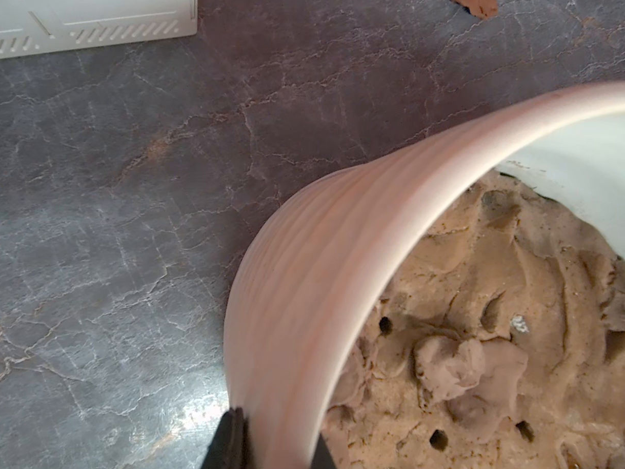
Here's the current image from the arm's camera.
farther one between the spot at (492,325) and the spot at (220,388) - the spot at (220,388)
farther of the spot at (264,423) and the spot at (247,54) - the spot at (247,54)
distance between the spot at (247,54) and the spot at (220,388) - 21.3 centimeters
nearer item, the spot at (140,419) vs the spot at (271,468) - the spot at (271,468)
